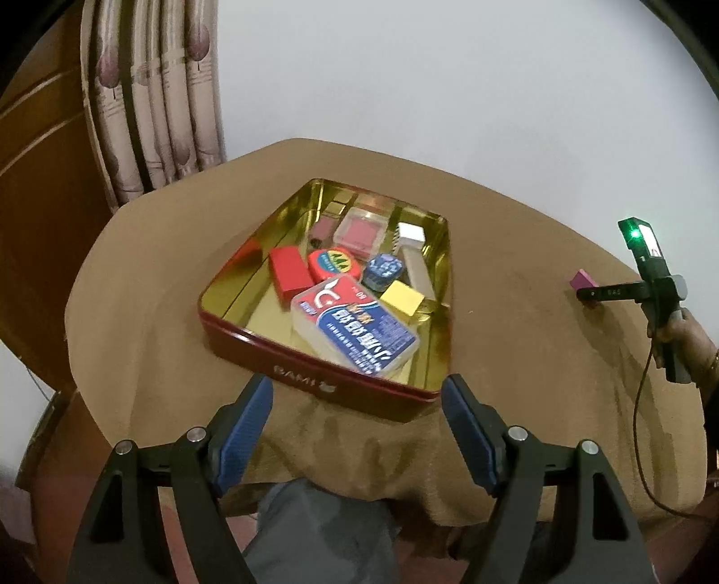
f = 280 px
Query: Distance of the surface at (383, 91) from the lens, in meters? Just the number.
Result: 0.479
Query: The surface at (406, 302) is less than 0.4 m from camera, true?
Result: yes
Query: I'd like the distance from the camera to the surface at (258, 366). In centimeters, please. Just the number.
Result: 17.7
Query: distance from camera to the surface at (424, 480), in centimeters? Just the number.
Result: 16.3
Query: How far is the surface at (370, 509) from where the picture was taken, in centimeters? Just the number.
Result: 17.8
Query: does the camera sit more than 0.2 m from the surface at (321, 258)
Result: yes
